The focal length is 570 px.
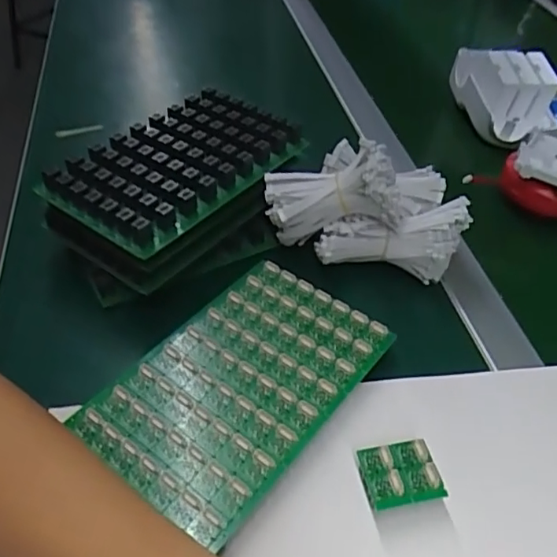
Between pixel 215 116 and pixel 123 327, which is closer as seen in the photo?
pixel 123 327

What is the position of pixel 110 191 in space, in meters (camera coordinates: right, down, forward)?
(-0.119, -0.062, 0.405)

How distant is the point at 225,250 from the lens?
1.519ft

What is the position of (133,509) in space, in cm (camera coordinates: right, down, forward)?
(-7.1, 11.3, 28.0)

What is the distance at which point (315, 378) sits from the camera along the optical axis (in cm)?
37.0

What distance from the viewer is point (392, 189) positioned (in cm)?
42.6

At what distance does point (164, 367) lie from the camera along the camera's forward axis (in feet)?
1.225

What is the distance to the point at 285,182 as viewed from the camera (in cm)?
43.6

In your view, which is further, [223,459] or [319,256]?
[319,256]

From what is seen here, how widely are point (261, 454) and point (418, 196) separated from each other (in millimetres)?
252

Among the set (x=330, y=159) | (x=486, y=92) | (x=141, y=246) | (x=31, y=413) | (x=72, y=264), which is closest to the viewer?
(x=31, y=413)

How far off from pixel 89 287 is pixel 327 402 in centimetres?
20.3

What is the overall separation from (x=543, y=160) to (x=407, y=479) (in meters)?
0.329

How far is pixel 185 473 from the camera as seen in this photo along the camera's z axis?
1.054 feet

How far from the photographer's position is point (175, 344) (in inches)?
15.29

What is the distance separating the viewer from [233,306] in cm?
41.1

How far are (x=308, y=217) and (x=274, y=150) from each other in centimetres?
7.5

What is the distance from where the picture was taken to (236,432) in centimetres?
34.0

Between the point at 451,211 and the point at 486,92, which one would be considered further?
the point at 486,92

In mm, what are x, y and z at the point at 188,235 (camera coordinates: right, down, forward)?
(-65, -31, 412)

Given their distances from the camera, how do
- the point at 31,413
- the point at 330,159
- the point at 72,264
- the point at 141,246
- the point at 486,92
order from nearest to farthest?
1. the point at 31,413
2. the point at 141,246
3. the point at 72,264
4. the point at 330,159
5. the point at 486,92

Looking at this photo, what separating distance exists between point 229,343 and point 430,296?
174 mm

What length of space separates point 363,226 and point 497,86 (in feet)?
1.014
